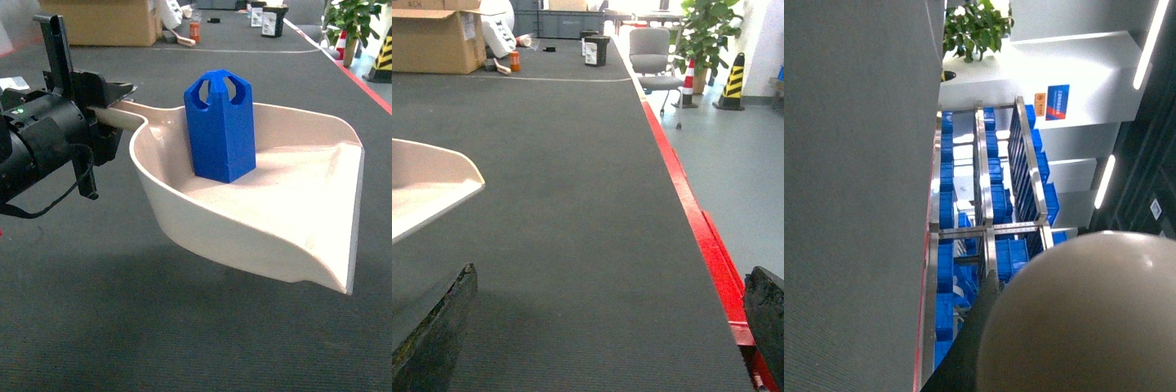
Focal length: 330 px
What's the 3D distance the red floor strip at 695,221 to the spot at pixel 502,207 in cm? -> ~31 cm
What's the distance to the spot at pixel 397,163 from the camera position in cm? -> ~33 cm
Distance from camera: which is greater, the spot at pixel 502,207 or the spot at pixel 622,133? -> The spot at pixel 622,133
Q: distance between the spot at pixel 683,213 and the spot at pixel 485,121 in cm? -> ~63 cm
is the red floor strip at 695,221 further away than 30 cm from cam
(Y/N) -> Y
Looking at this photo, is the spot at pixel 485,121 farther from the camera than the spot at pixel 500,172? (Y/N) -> Y
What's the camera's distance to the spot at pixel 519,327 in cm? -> ~34 cm
